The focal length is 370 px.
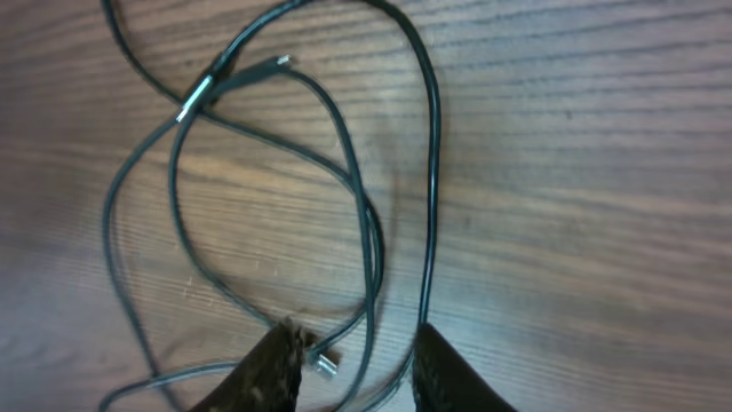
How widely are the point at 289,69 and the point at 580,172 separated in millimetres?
152

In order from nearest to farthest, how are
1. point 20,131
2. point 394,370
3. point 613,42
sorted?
point 613,42, point 394,370, point 20,131

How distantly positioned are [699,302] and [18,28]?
0.410 meters

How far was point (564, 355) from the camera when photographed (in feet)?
0.633

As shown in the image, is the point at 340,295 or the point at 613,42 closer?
the point at 613,42

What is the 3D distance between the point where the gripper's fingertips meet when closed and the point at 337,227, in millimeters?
117

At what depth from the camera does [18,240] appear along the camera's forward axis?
0.900 ft

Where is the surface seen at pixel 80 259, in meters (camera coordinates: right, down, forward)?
(-0.202, 0.039, 0.263)

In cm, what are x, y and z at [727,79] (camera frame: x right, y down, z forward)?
(15.0, -5.1, 15.1)

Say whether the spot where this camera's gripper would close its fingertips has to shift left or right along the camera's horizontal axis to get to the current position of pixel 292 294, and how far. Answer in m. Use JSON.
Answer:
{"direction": "left", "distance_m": 0.043}

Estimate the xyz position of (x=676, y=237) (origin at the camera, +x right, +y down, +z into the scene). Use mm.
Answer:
(144, 15, 168)

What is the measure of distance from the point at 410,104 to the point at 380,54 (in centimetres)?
2.9

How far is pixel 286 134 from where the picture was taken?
204 millimetres

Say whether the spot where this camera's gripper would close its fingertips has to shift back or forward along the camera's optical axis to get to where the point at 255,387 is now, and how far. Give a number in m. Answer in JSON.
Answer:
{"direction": "back", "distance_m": 0.032}

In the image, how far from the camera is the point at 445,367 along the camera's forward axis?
7.0 cm

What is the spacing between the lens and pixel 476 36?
0.170 m

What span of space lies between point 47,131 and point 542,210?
0.309 m

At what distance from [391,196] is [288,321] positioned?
104 millimetres

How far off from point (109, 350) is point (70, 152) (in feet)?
0.487

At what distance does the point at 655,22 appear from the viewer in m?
0.153

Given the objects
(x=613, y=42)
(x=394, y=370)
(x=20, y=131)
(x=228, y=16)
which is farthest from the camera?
(x=20, y=131)

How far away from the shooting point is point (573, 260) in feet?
0.595

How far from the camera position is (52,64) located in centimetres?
23.2

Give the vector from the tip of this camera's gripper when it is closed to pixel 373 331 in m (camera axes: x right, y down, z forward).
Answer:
(0.007, 0.039, 0.121)

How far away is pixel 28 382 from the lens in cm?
31.0

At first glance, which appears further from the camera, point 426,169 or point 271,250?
point 271,250

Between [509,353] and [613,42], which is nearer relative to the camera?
[613,42]
